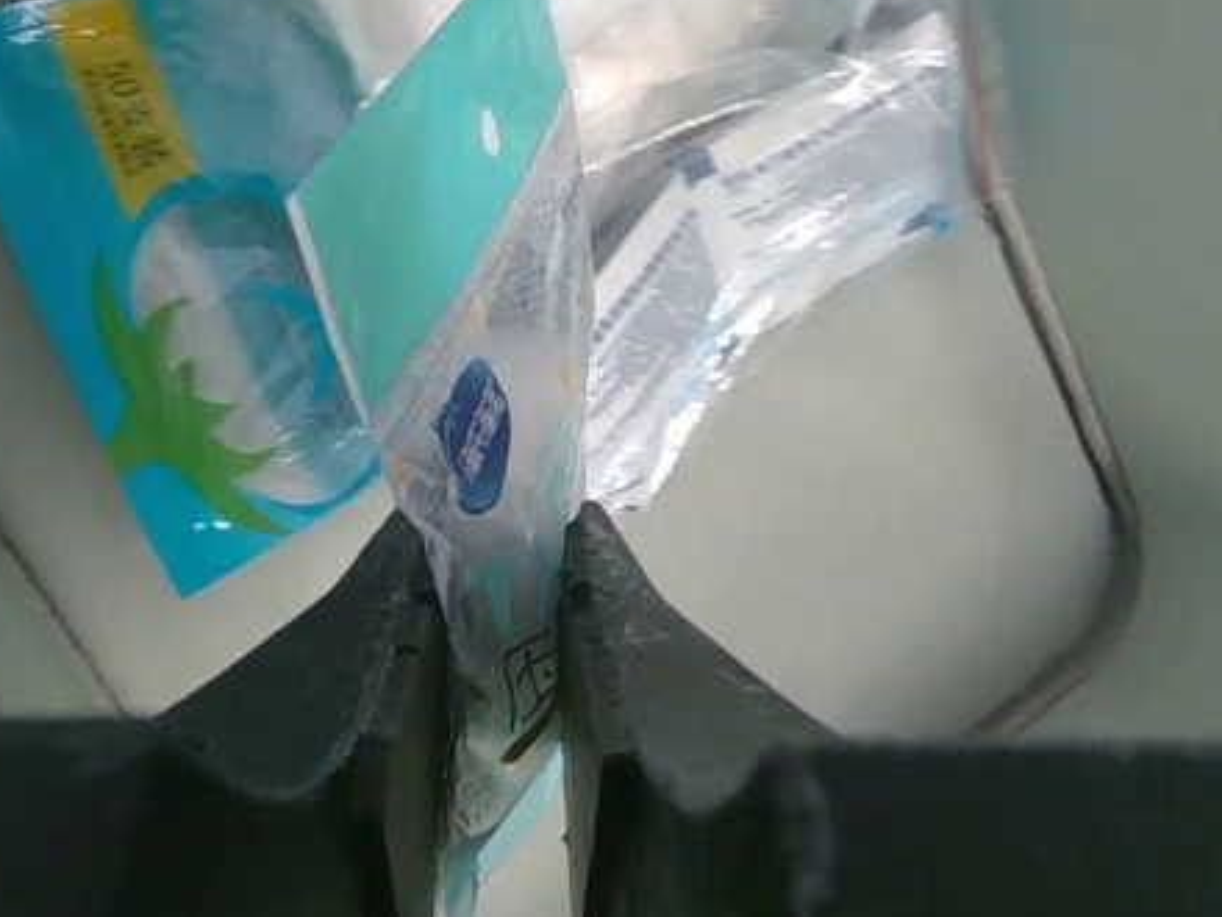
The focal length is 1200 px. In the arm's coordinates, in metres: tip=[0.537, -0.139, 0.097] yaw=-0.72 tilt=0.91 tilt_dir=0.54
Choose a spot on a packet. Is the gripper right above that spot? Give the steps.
Packet: at (490, 426)
Spot straight below the gripper: (355, 462)
Gap right in the image ≈ -0.015 m (as if seen from straight overhead; perspective puts the point's pixel right of the landing spot)
Gap up in the image ≈ 0.014 m
Image right, in the arm's axes = (cos(yaw), sin(yaw)) = (cos(-0.72), sin(-0.72)) = (0.752, -0.659)
Image up, in the arm's axes = (-sin(yaw), cos(yaw)) = (0.659, 0.752)
Move = gap right * image right + gap up * image up = -0.015 * (0.752, -0.659) + 0.014 * (0.659, 0.752) = (-0.002, 0.020) m
Target = tip + move = (0.537, -0.139) + (-0.002, 0.020) = (0.535, -0.119) m
Distance to move = sqrt((-0.002)^2 + 0.020^2) = 0.02010 m
Lined up (within 0.02 m)? 0.02010 >= 0.02, so no
